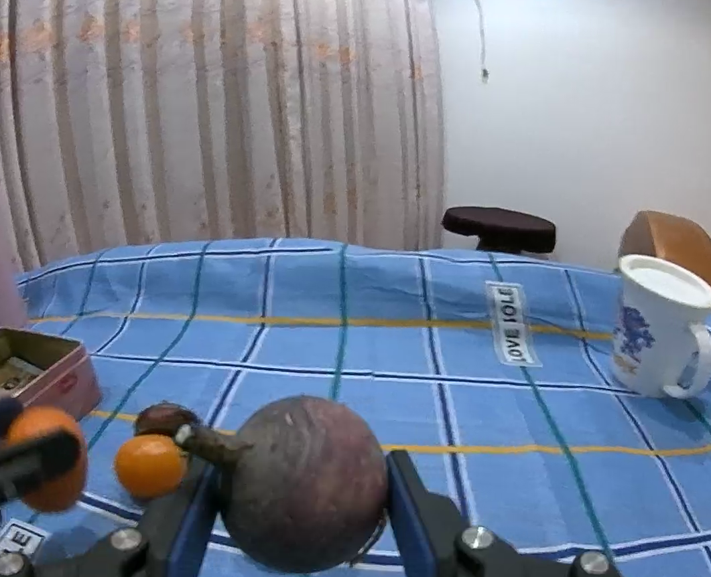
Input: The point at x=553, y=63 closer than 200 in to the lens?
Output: Yes.
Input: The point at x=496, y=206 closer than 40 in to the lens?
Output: No.
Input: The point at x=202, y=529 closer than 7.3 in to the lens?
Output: Yes.
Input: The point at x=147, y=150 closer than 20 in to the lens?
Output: No.
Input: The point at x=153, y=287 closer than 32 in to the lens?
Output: Yes.
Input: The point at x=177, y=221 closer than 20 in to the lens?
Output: No.
